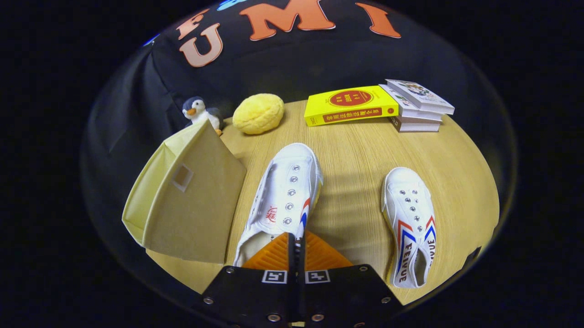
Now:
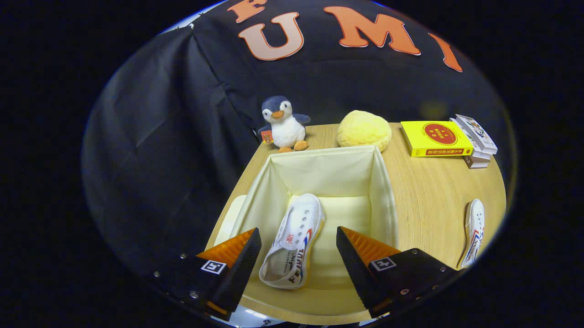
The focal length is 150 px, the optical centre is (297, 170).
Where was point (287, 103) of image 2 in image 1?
[199, 101]
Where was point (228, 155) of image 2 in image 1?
hidden
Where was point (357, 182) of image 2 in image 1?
hidden
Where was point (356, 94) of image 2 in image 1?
[271, 80]
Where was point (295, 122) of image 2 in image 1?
[207, 115]
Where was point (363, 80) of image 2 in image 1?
[275, 66]
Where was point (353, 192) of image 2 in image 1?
hidden
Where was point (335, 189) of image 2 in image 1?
hidden
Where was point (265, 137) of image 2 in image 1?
hidden
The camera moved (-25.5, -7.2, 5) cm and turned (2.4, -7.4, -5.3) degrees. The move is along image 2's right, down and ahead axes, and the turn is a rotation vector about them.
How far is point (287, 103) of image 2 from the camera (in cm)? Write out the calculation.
In image 1: (199, 101)
Lens distortion: too large to triangulate
Depth ≈ 40.8 cm
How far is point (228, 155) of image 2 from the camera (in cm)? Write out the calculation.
In image 1: hidden, so can't triangulate
Depth ≈ 79.6 cm
